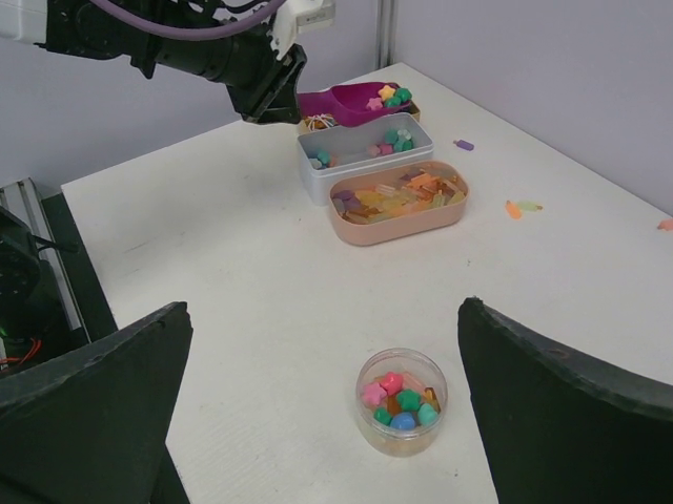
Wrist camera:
**Based on this wrist cam shot, is the jar near x=400, y=402 left of where the TCP is now? Yes or no?**
No

